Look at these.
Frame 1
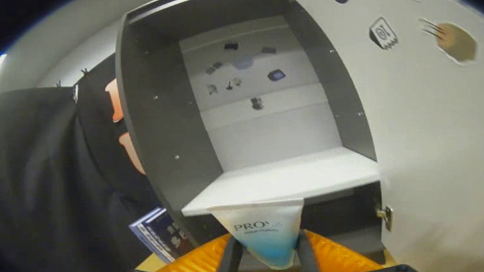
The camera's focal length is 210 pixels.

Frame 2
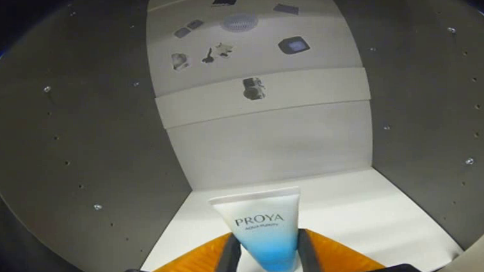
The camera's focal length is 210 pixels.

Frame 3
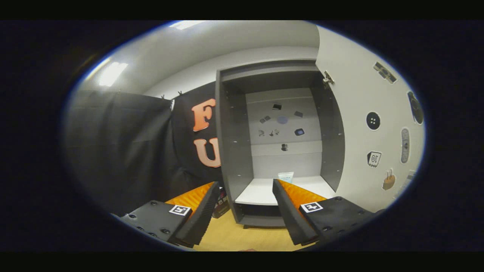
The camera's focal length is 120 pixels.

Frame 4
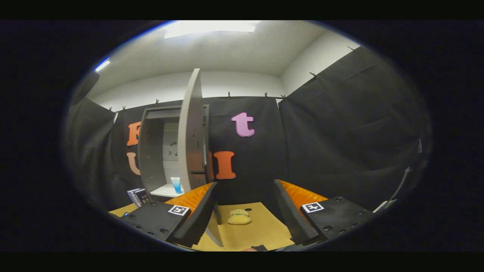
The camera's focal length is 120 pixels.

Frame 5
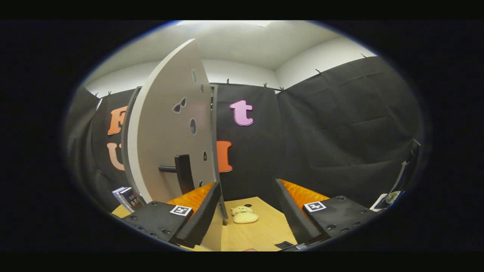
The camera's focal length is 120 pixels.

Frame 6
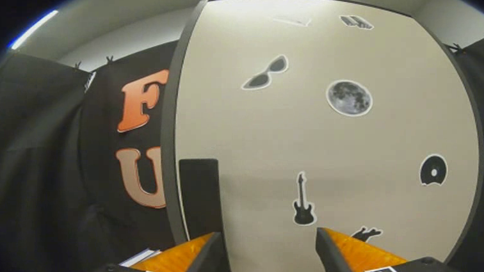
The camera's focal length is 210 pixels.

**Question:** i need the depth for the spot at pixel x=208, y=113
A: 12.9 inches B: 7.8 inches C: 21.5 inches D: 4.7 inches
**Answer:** B: 7.8 inches

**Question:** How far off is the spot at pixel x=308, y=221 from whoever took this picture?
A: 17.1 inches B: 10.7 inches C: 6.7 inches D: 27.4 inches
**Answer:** C: 6.7 inches

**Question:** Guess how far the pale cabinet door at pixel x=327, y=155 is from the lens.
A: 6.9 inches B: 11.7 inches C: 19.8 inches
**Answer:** A: 6.9 inches

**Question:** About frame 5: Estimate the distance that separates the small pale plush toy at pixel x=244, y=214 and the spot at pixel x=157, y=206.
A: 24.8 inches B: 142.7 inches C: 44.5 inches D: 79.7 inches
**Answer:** A: 24.8 inches

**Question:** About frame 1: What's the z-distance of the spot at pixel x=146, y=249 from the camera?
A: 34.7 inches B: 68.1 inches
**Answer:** A: 34.7 inches

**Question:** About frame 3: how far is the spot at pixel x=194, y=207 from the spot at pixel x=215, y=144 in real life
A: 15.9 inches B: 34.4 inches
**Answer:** B: 34.4 inches

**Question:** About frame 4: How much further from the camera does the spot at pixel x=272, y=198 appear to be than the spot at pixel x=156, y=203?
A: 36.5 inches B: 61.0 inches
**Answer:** A: 36.5 inches

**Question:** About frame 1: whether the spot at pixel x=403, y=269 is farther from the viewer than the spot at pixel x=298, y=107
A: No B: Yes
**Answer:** A: No

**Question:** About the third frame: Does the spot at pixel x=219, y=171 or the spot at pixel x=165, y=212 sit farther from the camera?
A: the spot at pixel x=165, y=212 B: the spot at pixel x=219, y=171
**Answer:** B: the spot at pixel x=219, y=171

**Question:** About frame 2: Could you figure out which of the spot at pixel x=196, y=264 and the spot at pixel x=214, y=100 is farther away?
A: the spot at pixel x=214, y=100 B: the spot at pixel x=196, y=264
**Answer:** A: the spot at pixel x=214, y=100

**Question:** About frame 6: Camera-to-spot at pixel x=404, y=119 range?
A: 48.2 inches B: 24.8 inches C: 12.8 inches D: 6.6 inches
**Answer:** D: 6.6 inches

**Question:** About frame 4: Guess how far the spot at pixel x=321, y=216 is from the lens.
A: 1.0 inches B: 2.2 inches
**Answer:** B: 2.2 inches

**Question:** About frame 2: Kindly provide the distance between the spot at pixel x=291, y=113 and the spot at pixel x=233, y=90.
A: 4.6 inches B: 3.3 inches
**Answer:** A: 4.6 inches

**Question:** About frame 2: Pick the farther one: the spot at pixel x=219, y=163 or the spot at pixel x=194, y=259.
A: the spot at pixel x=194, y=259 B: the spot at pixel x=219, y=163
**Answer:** B: the spot at pixel x=219, y=163

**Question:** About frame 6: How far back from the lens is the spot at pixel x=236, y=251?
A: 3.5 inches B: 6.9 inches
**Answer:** B: 6.9 inches

